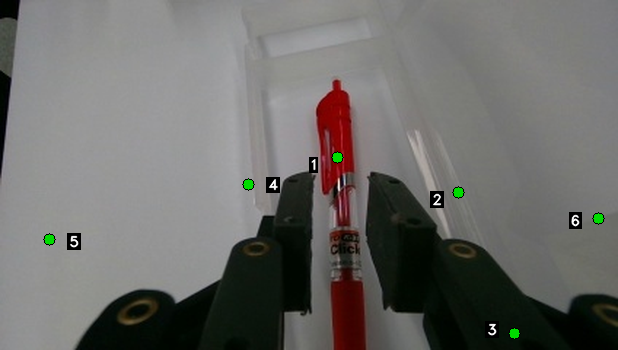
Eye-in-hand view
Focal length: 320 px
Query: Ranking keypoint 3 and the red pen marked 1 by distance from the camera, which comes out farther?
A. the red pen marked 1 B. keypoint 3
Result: A
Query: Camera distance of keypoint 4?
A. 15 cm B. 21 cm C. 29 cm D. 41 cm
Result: A
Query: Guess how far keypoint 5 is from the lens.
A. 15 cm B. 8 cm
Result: A
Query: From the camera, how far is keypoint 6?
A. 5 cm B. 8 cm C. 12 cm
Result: C
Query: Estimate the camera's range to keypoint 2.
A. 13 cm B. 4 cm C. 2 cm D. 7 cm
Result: A
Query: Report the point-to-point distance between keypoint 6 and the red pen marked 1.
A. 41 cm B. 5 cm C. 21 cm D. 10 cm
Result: D
